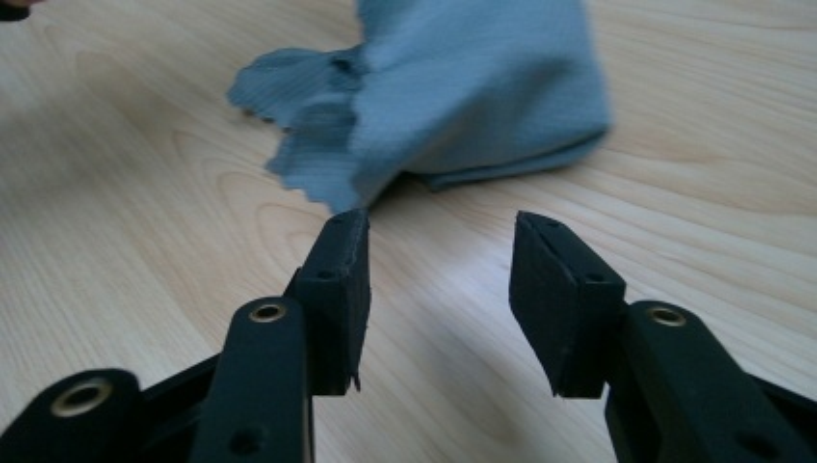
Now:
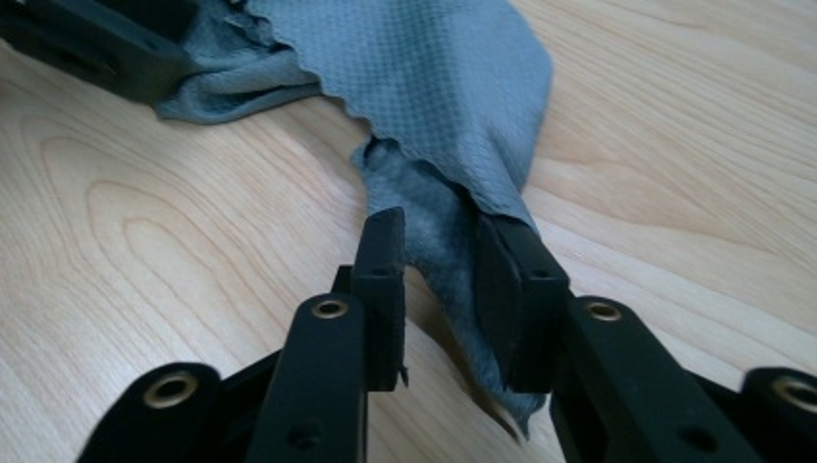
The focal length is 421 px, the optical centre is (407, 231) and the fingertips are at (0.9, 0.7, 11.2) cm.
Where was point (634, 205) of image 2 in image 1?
[762, 197]
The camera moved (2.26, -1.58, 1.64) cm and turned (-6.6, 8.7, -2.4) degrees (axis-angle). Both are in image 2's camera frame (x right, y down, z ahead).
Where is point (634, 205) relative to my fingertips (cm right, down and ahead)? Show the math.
Match in image 1: (762, 197)
Lens distortion: small
Without the rotation = (762, 197) rotated by (6.6, -8.7, 2.4) degrees = (670, 166)
Shift in y = 166 - 205 = -39 px
Pixels from centre = 166 - 231 = -65 px
Depth = (focal length × move down - pixels from centre × move ahead) / shift = (421 × (-1.58) - (-65) × 1.64) / (-39) = (-665.18 - (-106.6)) / (-39) = -558.58 / (-39) = 14.3 cm
Right of the camera = (x - centre x) × depth / focal length = (634 - 407) × 14.3 / 421 = 7.7 cm
Down from the camera = (y - centre y) × depth / focal length = (205 - 231) × 14.3 / 421 = -0.9 cm
Offset = (right, down, depth) - fingertips = (7.7, -0.9, 14.3) - (0.9, 0.7, 11.2) = (6.8, -1.6, 3.1) cm
If I closed now, would that point be between the fingertips? no
